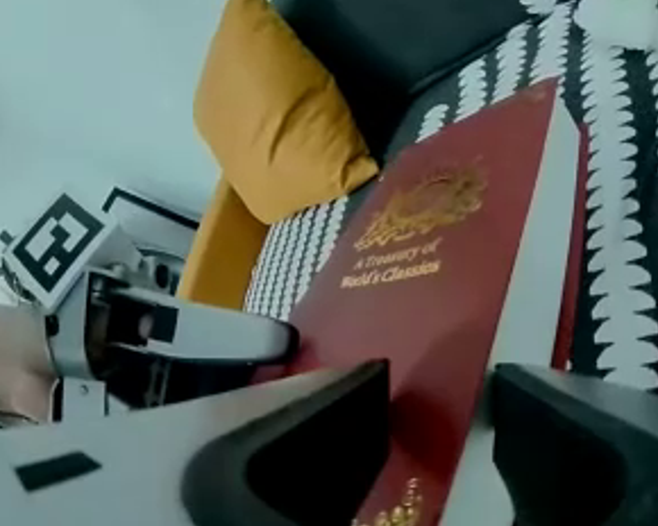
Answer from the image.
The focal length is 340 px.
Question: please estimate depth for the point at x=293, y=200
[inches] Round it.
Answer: 25 inches.

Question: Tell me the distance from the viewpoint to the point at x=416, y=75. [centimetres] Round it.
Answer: 50 centimetres.

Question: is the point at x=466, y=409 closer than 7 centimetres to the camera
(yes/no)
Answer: No.

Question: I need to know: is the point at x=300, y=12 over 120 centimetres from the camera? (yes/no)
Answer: No.

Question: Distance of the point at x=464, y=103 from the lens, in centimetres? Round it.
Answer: 40 centimetres.

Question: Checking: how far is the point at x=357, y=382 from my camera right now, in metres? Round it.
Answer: 0.10 metres.

